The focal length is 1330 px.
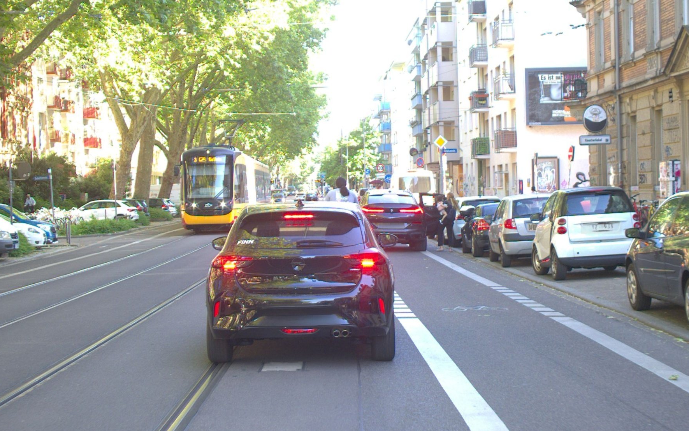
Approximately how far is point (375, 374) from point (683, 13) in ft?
95.2

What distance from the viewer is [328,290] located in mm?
11356

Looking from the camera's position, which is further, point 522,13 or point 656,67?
point 522,13

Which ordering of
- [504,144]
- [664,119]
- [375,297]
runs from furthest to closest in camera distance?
[504,144], [664,119], [375,297]

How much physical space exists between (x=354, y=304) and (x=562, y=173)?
5502 cm

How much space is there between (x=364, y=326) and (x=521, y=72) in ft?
194

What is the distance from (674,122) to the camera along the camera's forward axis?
40152mm

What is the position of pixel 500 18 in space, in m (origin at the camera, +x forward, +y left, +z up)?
(77.41, -9.05, 11.33)

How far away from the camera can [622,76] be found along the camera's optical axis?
45042mm

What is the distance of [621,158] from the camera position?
45.3 metres

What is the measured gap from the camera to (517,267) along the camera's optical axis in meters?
27.4

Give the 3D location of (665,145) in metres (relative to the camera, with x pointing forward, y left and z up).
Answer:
(40.28, -9.68, 2.11)

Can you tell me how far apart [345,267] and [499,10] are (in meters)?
68.0

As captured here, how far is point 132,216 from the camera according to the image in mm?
65212

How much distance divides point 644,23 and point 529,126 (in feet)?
77.9

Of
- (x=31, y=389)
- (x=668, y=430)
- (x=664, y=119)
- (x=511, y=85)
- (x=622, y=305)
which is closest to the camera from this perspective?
(x=668, y=430)

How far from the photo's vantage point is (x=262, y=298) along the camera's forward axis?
11.4 meters

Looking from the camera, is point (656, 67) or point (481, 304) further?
point (656, 67)

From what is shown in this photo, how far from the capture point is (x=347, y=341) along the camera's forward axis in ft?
37.2

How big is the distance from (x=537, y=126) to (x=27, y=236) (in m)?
33.1

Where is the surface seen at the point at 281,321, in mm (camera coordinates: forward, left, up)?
(11245, 534, -887)

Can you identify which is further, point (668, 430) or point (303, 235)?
point (303, 235)

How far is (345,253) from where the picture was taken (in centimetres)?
1129
